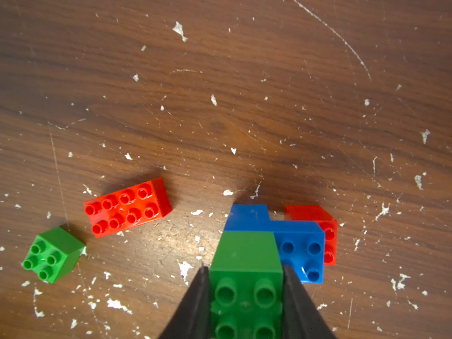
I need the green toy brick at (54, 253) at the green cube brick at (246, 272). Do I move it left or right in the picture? Right.
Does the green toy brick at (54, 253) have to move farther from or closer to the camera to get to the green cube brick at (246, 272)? Closer.
